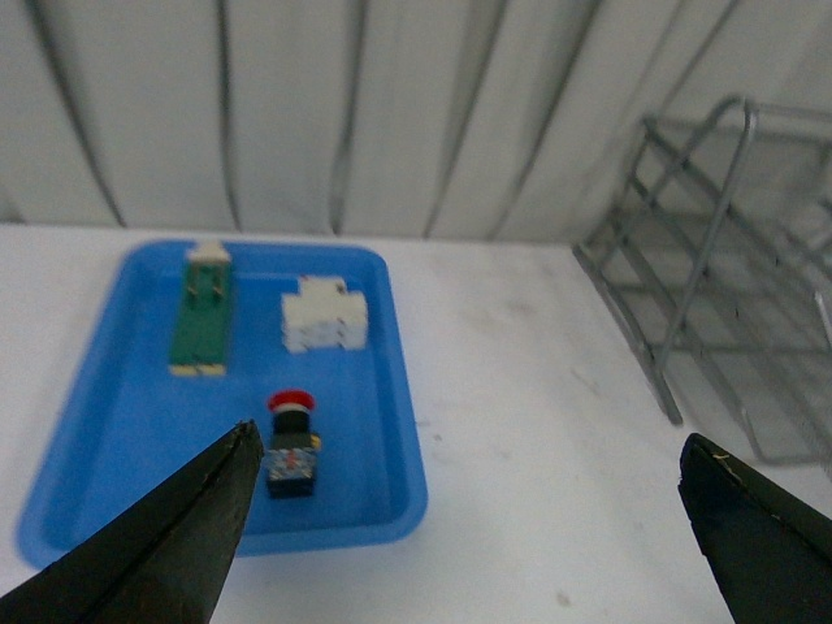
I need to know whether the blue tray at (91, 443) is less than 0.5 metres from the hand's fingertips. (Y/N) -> Y
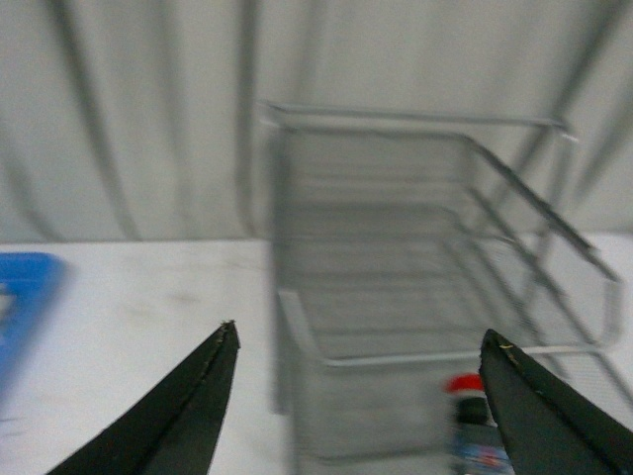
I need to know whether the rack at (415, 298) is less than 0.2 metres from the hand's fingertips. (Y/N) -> N
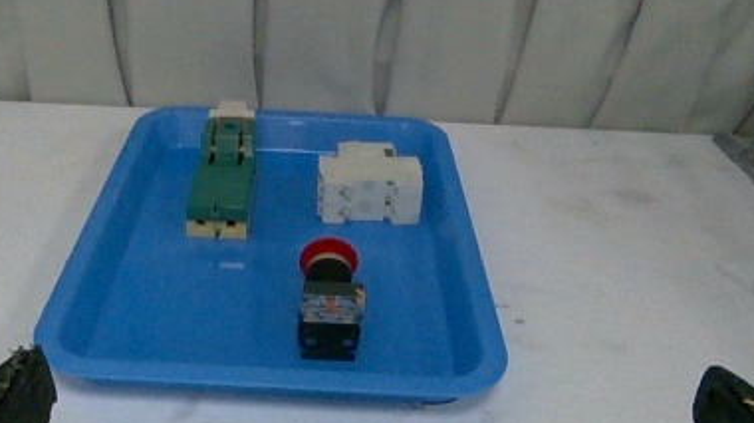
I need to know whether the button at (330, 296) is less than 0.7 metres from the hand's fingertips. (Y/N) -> Y
